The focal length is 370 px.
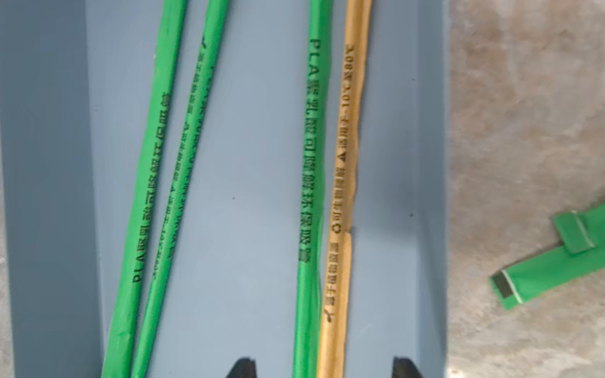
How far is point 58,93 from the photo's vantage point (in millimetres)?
188

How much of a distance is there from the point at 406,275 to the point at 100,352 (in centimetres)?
16.9

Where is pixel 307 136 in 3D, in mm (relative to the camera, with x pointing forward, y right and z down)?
(160, 3, -22)

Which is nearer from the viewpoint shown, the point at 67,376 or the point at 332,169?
the point at 332,169

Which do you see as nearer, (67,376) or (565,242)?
(565,242)

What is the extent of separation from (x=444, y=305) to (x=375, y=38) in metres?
0.105

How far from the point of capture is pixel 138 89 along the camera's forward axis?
0.192 m

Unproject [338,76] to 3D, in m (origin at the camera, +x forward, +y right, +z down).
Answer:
(0.160, 0.016, -0.047)

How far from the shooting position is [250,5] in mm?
169

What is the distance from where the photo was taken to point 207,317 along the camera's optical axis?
191 mm

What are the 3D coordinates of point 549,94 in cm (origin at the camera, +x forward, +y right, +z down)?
(13.7, 9.9, -3.5)

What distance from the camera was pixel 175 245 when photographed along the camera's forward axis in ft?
0.631

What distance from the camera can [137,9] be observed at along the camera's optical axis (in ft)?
0.617

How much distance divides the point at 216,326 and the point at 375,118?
4.82 inches

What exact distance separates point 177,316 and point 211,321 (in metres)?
0.020

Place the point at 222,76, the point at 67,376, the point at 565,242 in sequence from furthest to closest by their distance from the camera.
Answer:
1. the point at 67,376
2. the point at 222,76
3. the point at 565,242

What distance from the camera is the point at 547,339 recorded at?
0.146 meters

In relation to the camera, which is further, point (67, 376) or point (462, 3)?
point (67, 376)

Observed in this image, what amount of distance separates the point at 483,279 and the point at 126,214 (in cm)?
17.6

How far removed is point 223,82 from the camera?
0.579 feet

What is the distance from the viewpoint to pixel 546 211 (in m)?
0.142

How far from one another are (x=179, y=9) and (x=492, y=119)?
0.491ft

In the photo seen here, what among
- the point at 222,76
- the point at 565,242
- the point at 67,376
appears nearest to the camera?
the point at 565,242
